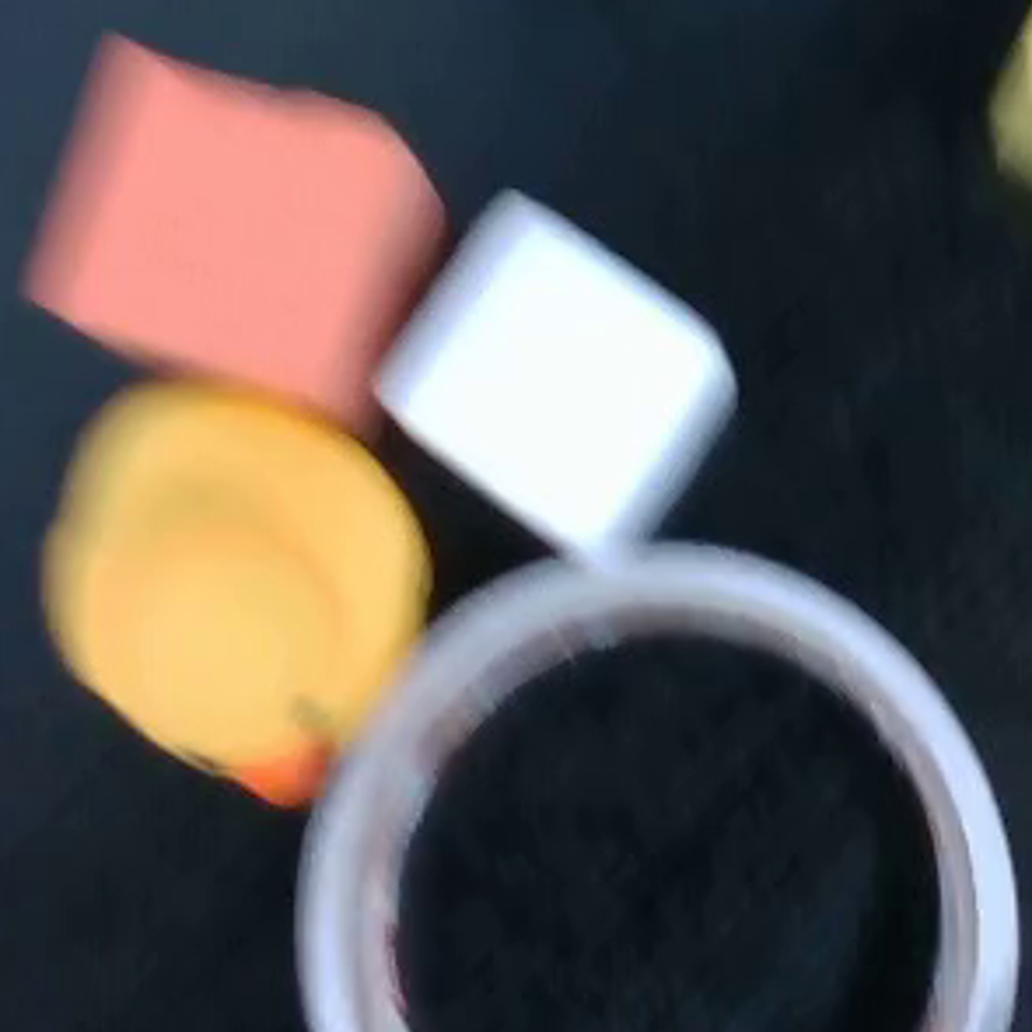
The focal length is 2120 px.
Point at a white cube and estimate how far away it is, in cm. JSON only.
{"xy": [554, 379], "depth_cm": 28.8}
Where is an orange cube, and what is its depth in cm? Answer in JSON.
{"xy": [225, 218], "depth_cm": 28.4}
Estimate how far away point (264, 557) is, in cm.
28.2
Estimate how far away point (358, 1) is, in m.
0.328
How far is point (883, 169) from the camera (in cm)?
32.3
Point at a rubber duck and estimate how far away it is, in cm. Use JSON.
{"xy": [239, 568], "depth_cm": 28.0}
